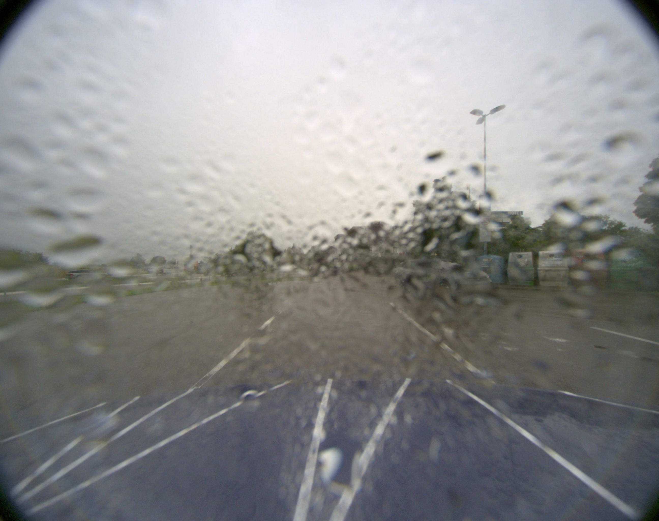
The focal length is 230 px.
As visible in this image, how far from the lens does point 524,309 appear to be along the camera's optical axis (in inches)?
440

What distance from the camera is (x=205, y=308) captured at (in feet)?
28.5

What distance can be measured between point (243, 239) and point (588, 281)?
85.2 ft

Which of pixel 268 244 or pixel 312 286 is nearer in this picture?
pixel 312 286

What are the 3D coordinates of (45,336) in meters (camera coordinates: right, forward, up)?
(-6.80, 5.52, -1.74)

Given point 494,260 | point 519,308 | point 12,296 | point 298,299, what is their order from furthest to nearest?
1. point 12,296
2. point 494,260
3. point 519,308
4. point 298,299

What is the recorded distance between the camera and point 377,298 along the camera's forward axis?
10202 millimetres

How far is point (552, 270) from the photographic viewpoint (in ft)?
34.6

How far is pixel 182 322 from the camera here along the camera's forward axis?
21.8 feet

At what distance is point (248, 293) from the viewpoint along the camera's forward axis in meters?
12.5

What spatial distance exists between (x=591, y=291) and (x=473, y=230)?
24.6ft

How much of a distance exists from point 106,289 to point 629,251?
3799cm

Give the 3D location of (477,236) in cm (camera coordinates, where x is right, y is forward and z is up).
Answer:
(1059, 1670, 187)

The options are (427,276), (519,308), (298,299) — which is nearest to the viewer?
(427,276)

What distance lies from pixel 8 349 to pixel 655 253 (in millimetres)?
19209

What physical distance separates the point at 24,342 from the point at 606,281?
19520 millimetres

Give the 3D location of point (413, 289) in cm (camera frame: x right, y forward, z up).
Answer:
(372, 1048, -122)

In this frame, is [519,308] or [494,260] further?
[494,260]

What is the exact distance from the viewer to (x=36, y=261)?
4216 cm

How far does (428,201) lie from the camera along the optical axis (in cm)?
1660

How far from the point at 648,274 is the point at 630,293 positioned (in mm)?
1003

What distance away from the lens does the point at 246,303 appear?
998 cm

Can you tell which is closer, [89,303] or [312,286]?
[89,303]
